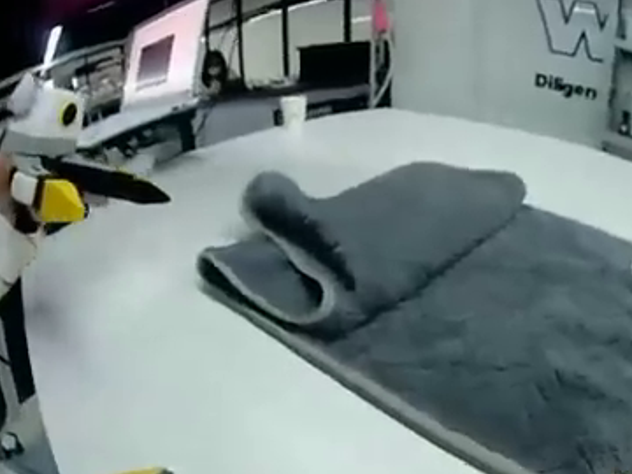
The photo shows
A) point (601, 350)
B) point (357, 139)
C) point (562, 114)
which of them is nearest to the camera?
point (601, 350)

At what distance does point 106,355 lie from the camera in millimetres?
243

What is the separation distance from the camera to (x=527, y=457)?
0.132 metres

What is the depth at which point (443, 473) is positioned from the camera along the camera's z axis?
5.54 inches

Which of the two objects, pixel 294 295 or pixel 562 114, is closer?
pixel 294 295

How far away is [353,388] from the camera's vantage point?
7.70 inches

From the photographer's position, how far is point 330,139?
0.801 m

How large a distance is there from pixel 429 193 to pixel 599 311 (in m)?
0.227

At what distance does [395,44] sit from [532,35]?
3.614ft

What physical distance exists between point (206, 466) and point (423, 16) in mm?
3169

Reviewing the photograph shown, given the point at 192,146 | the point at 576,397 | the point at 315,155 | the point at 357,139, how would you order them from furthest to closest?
the point at 192,146, the point at 357,139, the point at 315,155, the point at 576,397

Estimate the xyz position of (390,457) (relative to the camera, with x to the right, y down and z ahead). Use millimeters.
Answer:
(34, 105, 153)

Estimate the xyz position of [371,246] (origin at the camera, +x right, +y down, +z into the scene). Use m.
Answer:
(0.041, 0.007, 0.274)

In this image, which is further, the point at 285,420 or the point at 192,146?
the point at 192,146

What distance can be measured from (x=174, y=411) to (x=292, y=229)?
17.6cm

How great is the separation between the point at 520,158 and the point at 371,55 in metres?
2.449

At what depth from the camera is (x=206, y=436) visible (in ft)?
0.576

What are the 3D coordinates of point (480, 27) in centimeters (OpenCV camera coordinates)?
(112.5, -166.1, 230.5)

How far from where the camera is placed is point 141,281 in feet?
1.097

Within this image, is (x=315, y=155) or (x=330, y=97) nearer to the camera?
(x=315, y=155)

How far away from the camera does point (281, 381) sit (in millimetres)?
208

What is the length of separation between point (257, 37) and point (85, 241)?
5126 mm

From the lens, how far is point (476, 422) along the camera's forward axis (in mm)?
157
